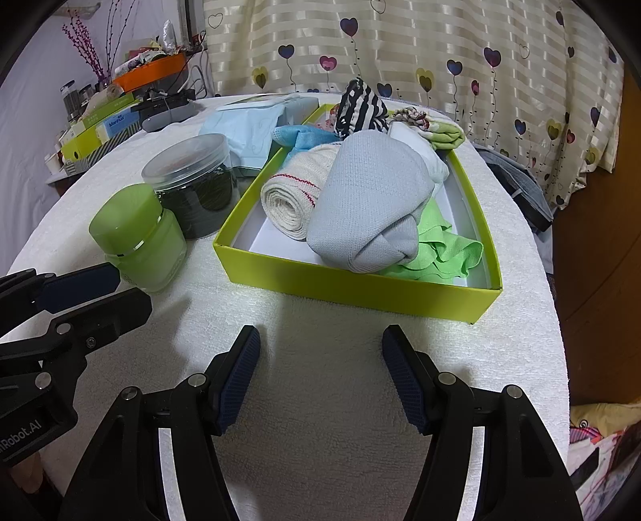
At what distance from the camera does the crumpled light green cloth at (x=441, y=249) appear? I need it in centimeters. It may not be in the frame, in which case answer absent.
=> 13.8 centimetres
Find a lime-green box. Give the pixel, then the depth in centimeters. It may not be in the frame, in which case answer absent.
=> (x=361, y=281), 11.2 centimetres
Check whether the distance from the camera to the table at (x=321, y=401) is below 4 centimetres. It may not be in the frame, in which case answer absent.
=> no
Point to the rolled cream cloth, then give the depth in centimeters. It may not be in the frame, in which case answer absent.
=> (x=297, y=196), 12.9 centimetres
